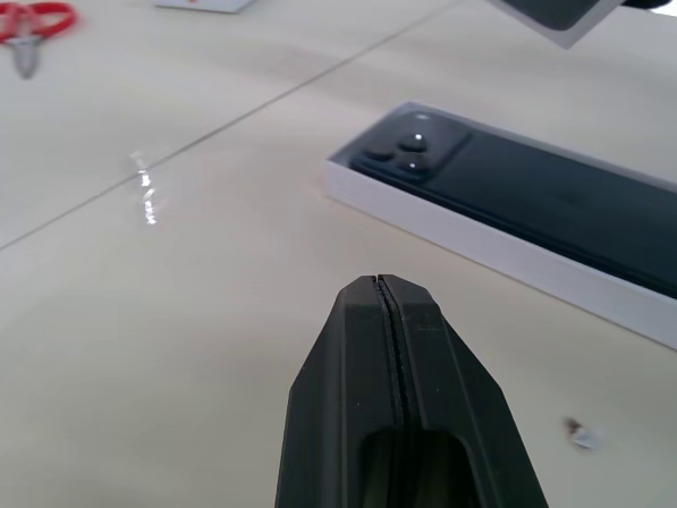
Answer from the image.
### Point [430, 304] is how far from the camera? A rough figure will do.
8 centimeters

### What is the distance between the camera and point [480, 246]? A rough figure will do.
20 centimeters

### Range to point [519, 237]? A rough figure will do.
19 centimeters

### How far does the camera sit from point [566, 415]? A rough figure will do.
16 centimeters

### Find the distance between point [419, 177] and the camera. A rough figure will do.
22 centimeters

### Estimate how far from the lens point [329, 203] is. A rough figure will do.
24 centimeters

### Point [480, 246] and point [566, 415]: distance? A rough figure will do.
8 centimeters

